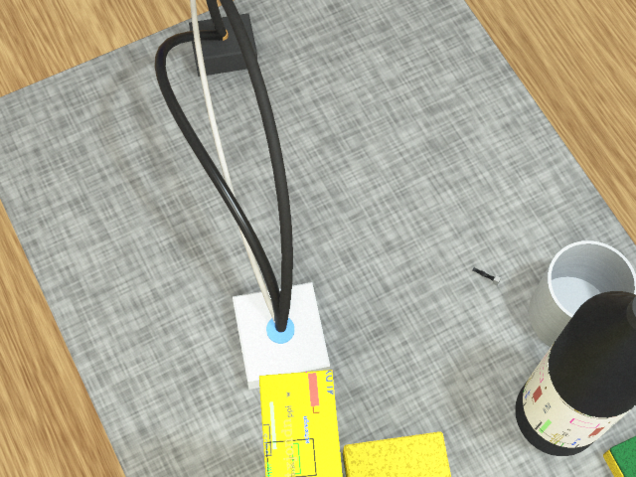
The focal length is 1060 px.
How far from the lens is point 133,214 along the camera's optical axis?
3.807ft

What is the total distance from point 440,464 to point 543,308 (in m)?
0.187

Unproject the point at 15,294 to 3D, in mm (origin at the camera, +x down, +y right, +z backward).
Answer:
(105, -568, -1997)

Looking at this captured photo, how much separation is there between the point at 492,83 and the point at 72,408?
3.452ft

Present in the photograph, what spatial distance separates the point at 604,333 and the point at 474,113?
446mm

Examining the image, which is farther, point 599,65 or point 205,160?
point 599,65

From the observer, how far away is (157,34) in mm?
1255

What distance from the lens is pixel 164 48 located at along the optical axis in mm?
1084

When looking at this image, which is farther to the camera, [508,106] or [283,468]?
[508,106]

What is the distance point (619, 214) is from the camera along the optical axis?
2089mm

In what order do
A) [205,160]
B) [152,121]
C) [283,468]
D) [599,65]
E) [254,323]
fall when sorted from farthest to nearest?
[599,65] > [152,121] > [254,323] > [205,160] > [283,468]

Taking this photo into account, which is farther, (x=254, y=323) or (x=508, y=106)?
(x=508, y=106)

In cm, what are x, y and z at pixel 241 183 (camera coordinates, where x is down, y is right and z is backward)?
(-6.1, -8.4, -117.8)

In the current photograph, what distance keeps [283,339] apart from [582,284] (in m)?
0.327

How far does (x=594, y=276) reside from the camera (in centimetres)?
111.6

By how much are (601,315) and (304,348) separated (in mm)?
333

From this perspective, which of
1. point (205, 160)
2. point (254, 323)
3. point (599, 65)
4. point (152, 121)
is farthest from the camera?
point (599, 65)

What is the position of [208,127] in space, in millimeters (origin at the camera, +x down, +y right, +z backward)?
(-126, -125, -1206)

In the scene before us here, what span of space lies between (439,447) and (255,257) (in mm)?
257

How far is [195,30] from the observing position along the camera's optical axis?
104.6 cm

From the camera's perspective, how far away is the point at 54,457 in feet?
6.152

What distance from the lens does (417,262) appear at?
1.144 m

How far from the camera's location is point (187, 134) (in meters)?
1.010
